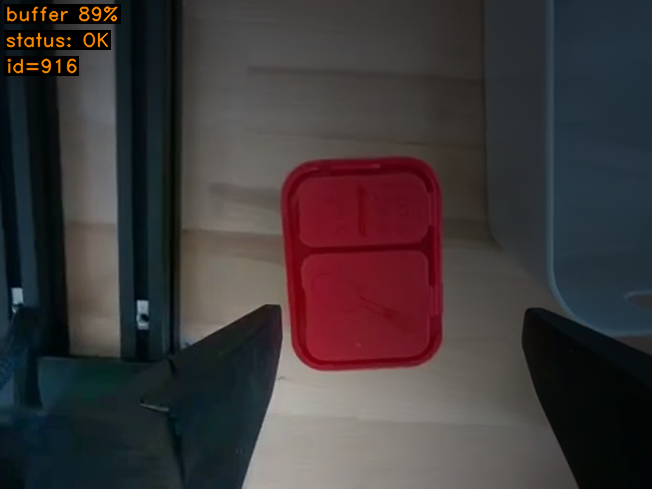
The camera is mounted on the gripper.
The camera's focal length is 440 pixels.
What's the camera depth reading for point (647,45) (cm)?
18.9 centimeters
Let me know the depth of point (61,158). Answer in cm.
21.3 centimeters
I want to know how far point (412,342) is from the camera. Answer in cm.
13.7 centimeters
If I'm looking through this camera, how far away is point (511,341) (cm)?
21.9 centimeters
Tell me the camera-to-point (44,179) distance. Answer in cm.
20.5 centimeters
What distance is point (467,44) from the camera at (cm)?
19.5 centimeters
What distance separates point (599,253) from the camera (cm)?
20.7 centimeters
